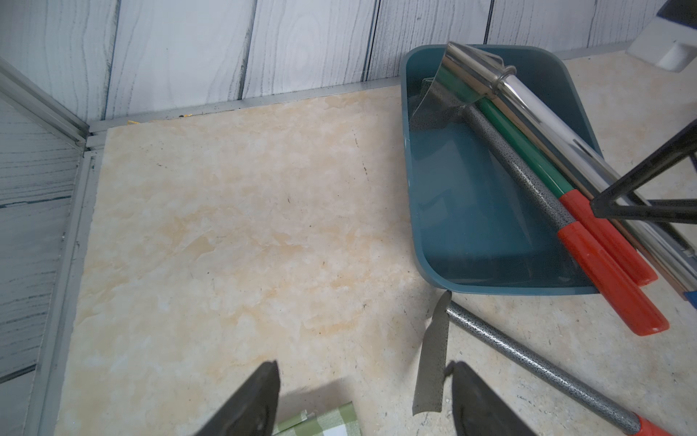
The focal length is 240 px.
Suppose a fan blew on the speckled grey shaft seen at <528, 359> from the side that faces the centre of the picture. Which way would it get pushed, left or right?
right

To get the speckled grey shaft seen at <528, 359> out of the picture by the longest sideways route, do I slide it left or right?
left

